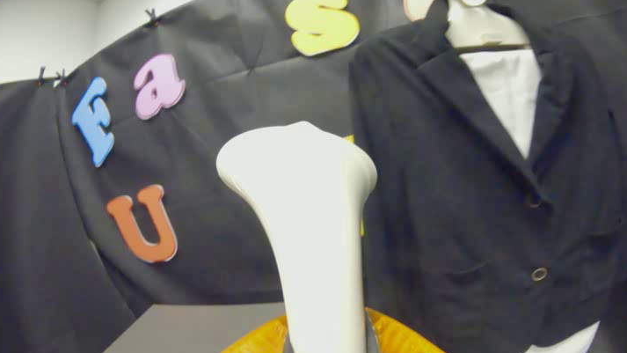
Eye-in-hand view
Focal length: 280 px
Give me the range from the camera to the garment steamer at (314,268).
0.109m.
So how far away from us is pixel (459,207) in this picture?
0.321m.
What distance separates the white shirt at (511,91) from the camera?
0.279m.
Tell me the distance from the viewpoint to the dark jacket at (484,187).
0.304m.
